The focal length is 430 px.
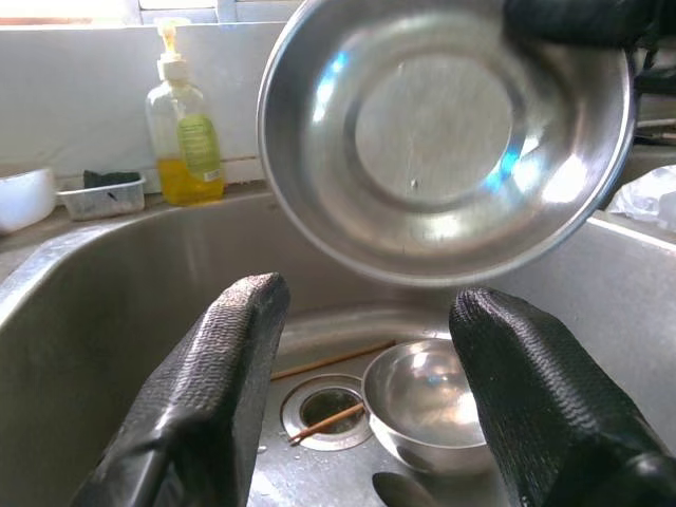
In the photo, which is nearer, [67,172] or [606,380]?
[606,380]

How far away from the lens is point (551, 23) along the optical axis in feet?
0.596

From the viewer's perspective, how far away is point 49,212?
0.420 metres

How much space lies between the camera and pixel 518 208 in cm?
22.8

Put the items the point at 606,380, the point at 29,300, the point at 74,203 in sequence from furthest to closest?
the point at 74,203 → the point at 29,300 → the point at 606,380

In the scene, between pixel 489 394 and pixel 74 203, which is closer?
pixel 489 394

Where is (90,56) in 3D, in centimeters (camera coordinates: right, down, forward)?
(-25.9, -20.3, 44.3)

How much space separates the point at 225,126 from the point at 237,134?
0.016 metres

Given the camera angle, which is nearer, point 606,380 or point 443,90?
point 606,380

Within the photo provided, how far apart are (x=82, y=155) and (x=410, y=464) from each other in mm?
458

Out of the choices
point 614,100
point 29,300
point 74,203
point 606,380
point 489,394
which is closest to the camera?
point 606,380

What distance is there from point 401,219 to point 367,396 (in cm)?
22.3

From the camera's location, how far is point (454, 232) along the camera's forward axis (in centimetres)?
23.7

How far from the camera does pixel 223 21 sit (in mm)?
510

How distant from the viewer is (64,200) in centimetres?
41.4

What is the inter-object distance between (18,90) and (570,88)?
501 mm

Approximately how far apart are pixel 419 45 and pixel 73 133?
399 millimetres

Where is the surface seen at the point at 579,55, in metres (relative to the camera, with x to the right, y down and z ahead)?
(0.110, -0.091, 0.198)

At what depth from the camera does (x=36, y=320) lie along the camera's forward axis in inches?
10.79

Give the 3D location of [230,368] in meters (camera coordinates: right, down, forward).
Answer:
(-0.016, 0.017, 0.063)

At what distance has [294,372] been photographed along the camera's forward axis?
0.505 metres

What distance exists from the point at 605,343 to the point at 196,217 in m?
0.404

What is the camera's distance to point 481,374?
0.287 feet
